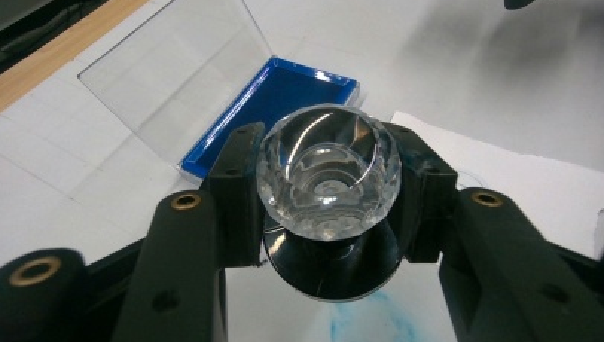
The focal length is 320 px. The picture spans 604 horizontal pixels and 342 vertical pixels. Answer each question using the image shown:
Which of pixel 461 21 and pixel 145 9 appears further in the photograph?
pixel 145 9

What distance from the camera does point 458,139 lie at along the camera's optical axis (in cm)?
24.4

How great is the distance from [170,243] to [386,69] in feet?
0.899

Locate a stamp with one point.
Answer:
(329,177)

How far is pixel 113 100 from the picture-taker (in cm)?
20.3

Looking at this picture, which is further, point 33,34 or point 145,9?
point 33,34

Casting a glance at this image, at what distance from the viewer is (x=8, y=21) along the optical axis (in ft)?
4.253

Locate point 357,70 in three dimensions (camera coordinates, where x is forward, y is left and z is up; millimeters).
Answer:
(298, -51, 93)

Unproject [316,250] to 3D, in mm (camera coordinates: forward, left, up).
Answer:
(98, -4, -24)

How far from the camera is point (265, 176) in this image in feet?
0.299

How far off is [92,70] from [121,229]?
110 mm

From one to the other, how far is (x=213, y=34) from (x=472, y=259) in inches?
9.64

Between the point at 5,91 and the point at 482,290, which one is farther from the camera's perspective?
the point at 5,91

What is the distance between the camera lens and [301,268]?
0.099 meters

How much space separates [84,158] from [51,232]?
0.067 meters

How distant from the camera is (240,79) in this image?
281 millimetres

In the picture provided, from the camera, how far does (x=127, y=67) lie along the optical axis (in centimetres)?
20.5

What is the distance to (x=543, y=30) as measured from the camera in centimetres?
30.0
